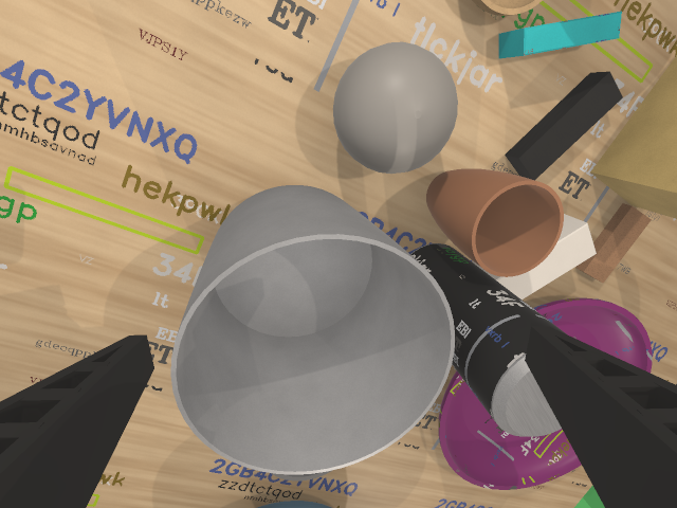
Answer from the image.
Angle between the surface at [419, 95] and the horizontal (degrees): 13°
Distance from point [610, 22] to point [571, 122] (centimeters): 6 centimeters
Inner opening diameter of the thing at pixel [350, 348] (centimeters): 12 centimeters
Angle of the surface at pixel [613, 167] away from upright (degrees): 0°
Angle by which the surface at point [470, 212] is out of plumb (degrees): 1°
